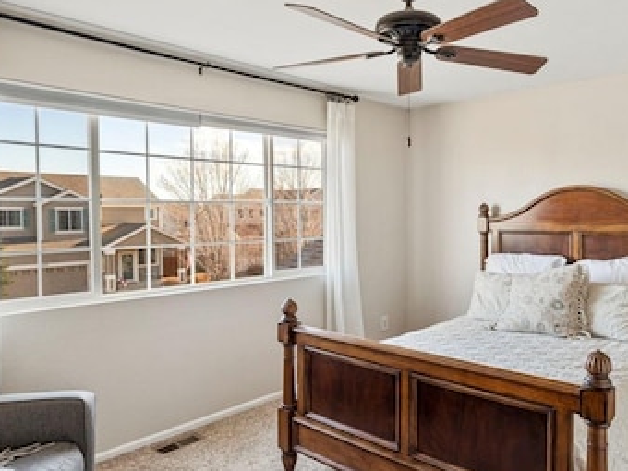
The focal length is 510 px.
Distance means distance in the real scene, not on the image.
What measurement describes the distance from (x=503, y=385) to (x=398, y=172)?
3.08m

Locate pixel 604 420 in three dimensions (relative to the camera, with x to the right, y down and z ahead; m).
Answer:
(0.94, 0.60, 1.51)

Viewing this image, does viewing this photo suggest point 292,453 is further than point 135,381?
No

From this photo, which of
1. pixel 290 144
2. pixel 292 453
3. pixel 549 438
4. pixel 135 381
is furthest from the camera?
pixel 290 144

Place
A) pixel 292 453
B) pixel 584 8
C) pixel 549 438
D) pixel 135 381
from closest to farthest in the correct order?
pixel 549 438 → pixel 584 8 → pixel 292 453 → pixel 135 381

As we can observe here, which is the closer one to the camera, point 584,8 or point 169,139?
point 584,8

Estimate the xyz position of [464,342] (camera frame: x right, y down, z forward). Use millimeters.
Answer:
(878, 616, 2840)

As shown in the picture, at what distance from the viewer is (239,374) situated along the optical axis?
3.72 metres

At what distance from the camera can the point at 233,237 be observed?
3777 millimetres

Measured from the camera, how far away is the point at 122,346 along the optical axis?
10.5ft

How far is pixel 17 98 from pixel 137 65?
65 centimetres

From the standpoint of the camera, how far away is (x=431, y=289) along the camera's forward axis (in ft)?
15.1

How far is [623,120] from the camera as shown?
3313 millimetres

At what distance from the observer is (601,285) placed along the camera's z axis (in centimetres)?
300

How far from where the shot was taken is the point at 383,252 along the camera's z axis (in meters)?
4.58

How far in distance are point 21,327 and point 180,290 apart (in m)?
0.86

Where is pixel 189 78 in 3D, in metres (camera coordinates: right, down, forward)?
(-0.75, -1.00, 3.43)

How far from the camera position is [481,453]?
191cm

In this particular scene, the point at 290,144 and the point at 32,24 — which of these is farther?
the point at 290,144

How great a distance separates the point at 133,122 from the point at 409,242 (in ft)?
8.44

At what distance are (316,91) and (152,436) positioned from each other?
2.63 meters

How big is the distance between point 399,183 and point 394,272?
0.83 metres

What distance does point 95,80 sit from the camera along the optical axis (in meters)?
3.07
